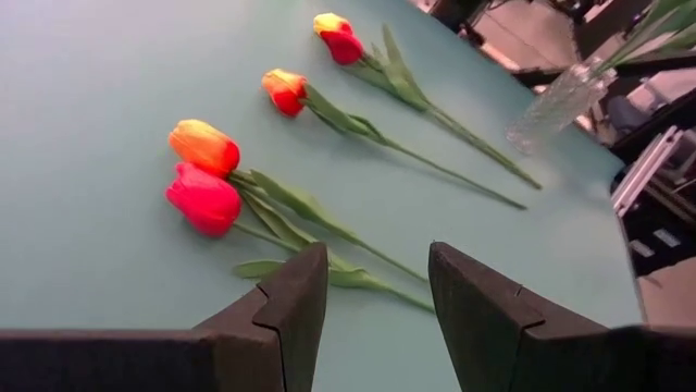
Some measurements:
(1) Suppose a toy car drives from the orange tulip located at <201, 145> straight to the photo's right side. Does it have to cross the middle of the photo?
a: no
b: yes
Solution: b
(2) Does the red tulip located at <207, 199> appear somewhere other than right of the photo's centre?
a: no
b: yes
Solution: b
(3) The red tulip located at <207, 199> lands on which side, left or right, if the image is flipped side-to-side?
a: left
b: right
Solution: b
